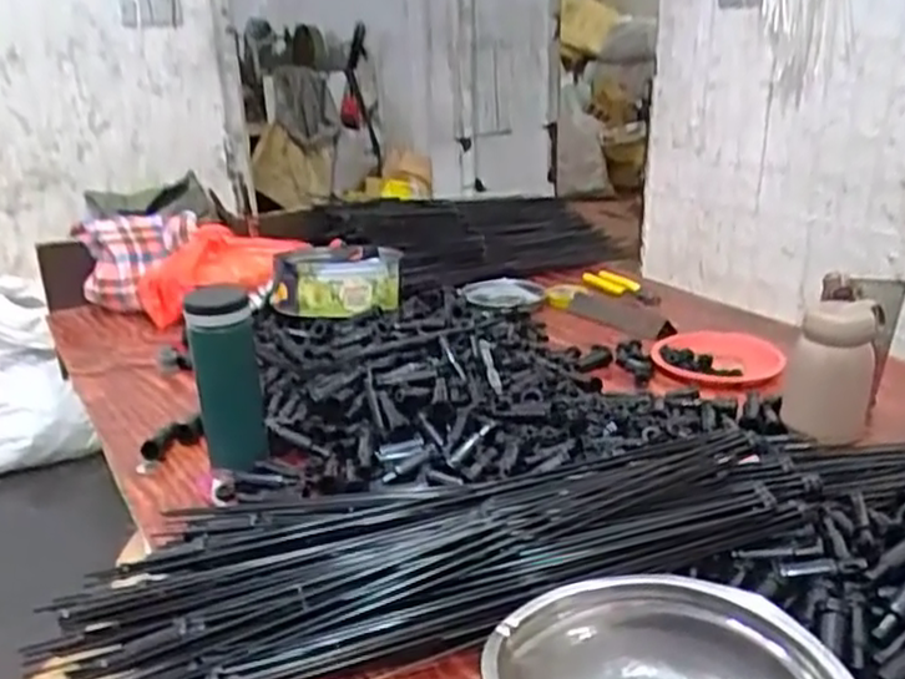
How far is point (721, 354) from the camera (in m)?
1.04
